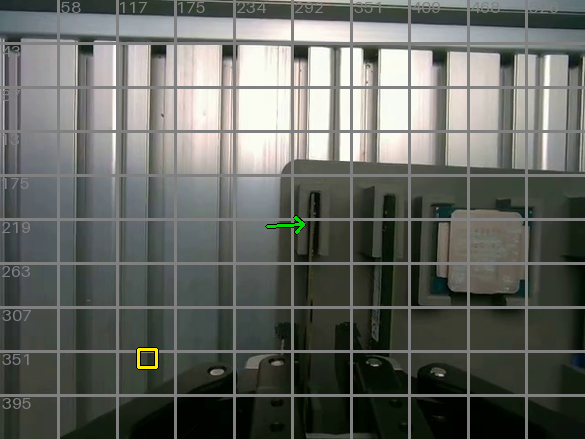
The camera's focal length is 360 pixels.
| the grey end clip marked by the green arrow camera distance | 17.6 cm |
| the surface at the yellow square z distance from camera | 20.0 cm |
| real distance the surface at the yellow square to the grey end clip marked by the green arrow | 11.7 cm |
